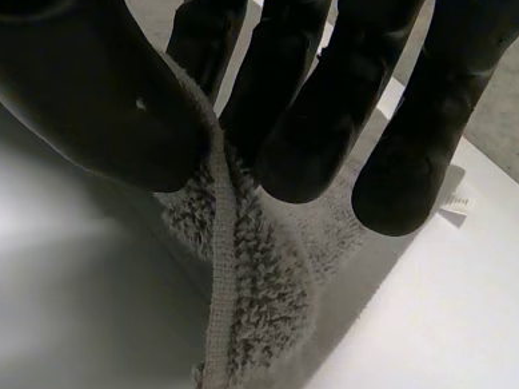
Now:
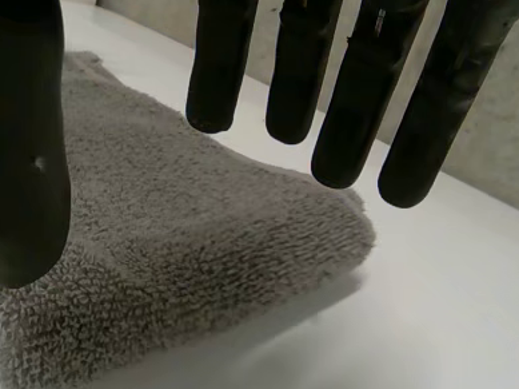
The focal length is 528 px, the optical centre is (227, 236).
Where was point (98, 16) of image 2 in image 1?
out of view
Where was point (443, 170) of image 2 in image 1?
hidden
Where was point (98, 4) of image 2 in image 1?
out of view
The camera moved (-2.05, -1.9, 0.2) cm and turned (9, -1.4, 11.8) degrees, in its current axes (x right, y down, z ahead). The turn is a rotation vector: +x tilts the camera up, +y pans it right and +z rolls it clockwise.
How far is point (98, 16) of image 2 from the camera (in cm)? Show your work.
In image 1: out of view, so can't triangulate
Estimated depth ~ 81.8 cm
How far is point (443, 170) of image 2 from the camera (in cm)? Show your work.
In image 1: hidden, so can't triangulate
Estimated depth ~ 64.5 cm
